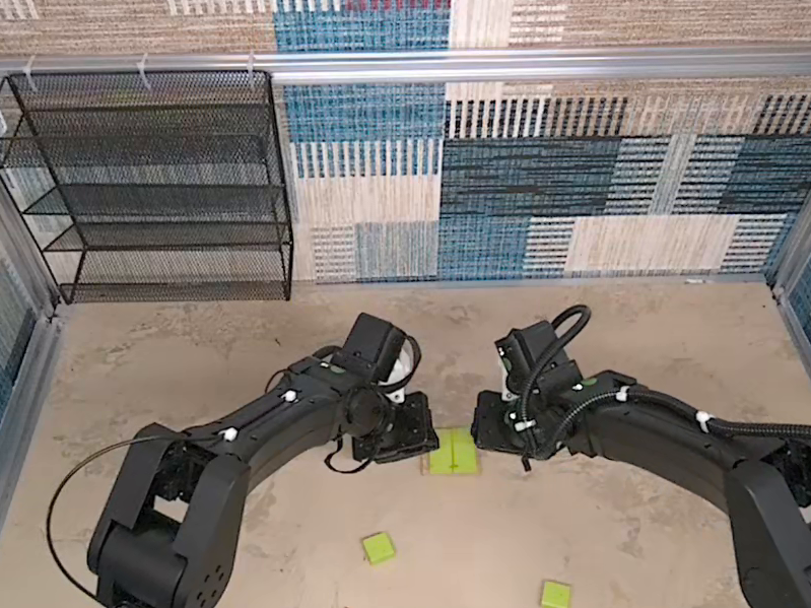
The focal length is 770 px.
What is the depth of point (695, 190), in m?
1.151
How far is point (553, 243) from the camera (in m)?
1.227
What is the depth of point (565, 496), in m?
1.003
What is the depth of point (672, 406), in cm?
65.9
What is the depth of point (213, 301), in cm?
122.0
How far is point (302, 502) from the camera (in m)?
0.995
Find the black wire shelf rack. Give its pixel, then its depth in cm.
(133, 189), 112.6 cm
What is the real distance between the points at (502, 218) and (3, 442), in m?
0.809
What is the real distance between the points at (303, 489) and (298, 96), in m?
0.516
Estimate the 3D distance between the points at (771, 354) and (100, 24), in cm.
102.0
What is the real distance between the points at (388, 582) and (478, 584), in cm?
10.8
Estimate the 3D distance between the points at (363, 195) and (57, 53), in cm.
44.0
